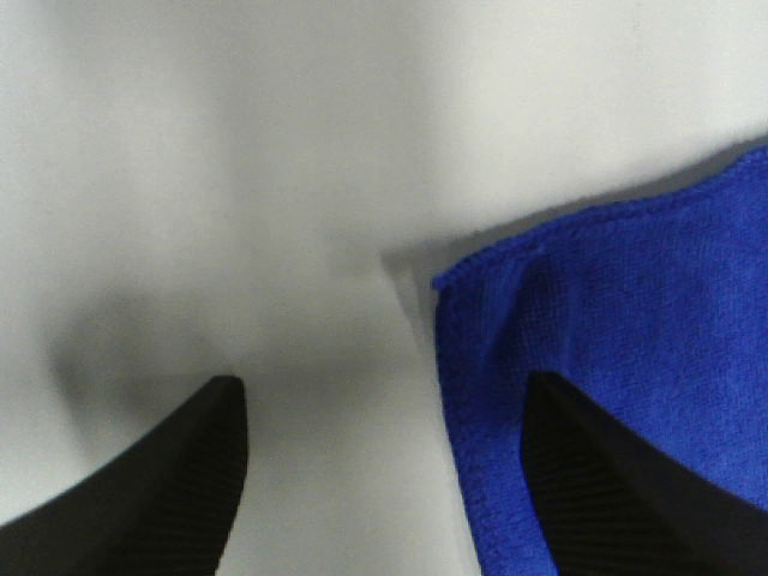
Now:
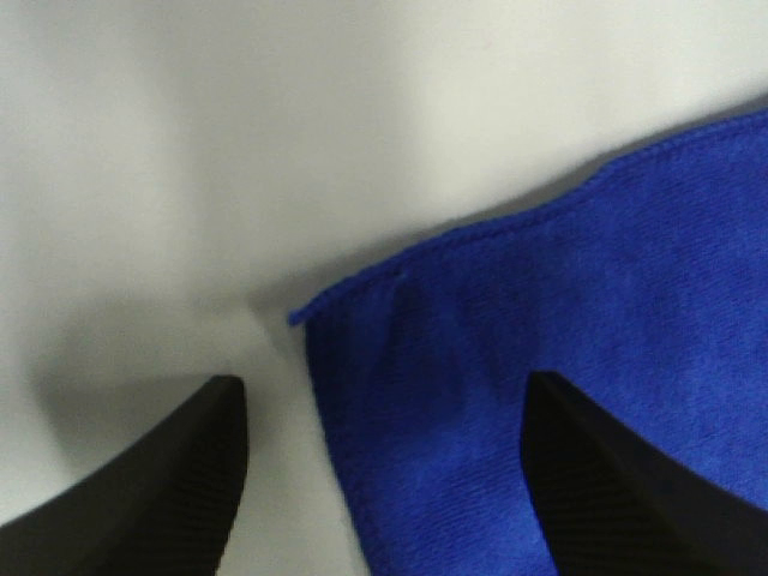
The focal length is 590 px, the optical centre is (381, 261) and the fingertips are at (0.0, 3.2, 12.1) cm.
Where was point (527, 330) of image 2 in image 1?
[647, 315]
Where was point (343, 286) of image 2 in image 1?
[483, 254]
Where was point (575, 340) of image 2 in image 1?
[692, 328]
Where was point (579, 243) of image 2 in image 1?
[709, 231]
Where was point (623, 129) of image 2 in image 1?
[762, 120]
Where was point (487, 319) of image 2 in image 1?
[611, 301]
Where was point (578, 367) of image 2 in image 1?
[692, 356]
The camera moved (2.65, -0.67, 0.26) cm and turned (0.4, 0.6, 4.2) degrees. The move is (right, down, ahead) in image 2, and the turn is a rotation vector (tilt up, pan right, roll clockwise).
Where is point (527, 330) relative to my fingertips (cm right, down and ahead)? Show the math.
Same point in image 1: (647, 315)
Lens distortion: small
Corrected for the turn = (647, 315) rotated by (-0.4, -0.6, -4.2) degrees = (643, 300)
Shift in x = 643 - 527 = 116 px
Pixels from centre = 643 - 381 = 262 px
Depth = (focal length * move right - pixels from centre * move ahead) / shift = (590 * 2.65 - 262 * 0.26) / 116 = (1563.5 - 68.12) / 116 = 1495.38 / 116 = 12.9 cm
Right of the camera = (x - centre x) * depth / focal length = (527 - 381) * 12.9 / 590 = 3.2 cm
Down from the camera = (y - centre y) * depth / focal length = (330 - 261) * 12.9 / 590 = 1.5 cm
From the fingertips = (right, down, depth) - fingertips = (3.2, 1.5, 12.9) - (0.0, 3.2, 12.1) = (3.2, -1.7, 0.8) cm
Between the fingers? maybe
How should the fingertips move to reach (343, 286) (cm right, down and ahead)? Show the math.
Same point in image 1: (483, 254)
Lens distortion: small
Corrected for the turn = (483, 254) rotated by (-0.4, -0.6, -4.2) degrees = (476, 251)
Shift in x = 476 - 343 = 133 px
Pixels from centre = 476 - 381 = 95 px
Depth = (focal length * move right - pixels from centre * move ahead) / shift = (590 * 2.65 - 95 * 0.26) / 133 = (1563.5 - 24.7) / 133 = 1538.8 / 133 = 11.6 cm
Right of the camera = (x - centre x) * depth / focal length = (343 - 381) * 11.6 / 590 = -0.7 cm
Down from the camera = (y - centre y) * depth / focal length = (286 - 261) * 11.6 / 590 = 0.5 cm
From the fingertips = (right, down, depth) - fingertips = (-0.7, 0.5, 11.6) - (0.0, 3.2, 12.1) = (-0.7, -2.7, -0.5) cm
Between the fingers? no
